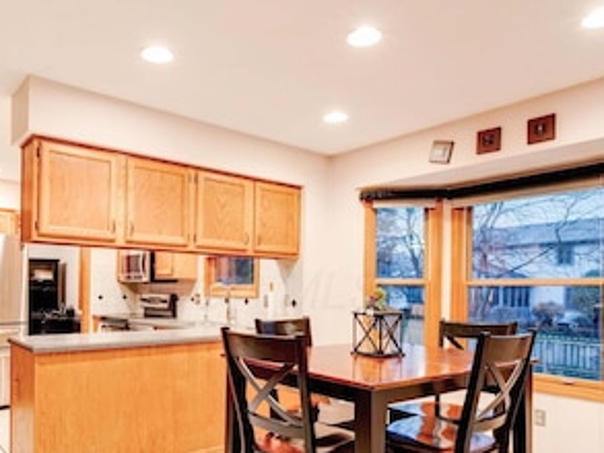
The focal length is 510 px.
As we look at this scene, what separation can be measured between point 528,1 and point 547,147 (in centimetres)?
123

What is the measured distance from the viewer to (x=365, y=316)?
8.62 feet

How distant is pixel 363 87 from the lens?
3.30 m

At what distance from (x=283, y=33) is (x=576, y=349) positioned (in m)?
2.86

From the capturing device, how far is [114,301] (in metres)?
5.67

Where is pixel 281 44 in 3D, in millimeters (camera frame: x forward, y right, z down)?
(2735, -124, -898)

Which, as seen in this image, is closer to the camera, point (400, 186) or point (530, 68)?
point (530, 68)

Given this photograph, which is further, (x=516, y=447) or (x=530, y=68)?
(x=530, y=68)

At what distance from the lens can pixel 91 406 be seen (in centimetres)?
289

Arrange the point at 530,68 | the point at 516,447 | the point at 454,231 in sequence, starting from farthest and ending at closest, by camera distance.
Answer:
the point at 454,231
the point at 530,68
the point at 516,447

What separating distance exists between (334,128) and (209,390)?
7.14 feet

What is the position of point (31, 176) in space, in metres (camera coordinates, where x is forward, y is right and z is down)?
(3.05, -1.66, -0.30)

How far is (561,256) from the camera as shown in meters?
3.82

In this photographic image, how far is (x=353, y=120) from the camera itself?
153 inches

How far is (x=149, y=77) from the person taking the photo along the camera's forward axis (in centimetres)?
306

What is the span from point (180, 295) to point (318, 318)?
5.25 ft

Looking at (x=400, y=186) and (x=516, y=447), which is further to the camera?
(x=400, y=186)

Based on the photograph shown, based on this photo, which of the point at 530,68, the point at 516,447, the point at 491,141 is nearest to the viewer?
the point at 516,447

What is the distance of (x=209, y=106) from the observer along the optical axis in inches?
140

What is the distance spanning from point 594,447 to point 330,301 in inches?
85.3

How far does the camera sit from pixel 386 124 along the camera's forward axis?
3.99m

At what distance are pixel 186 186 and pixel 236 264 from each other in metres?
1.34

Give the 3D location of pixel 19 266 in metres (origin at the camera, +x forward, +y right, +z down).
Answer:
(4.82, -2.82, 0.41)
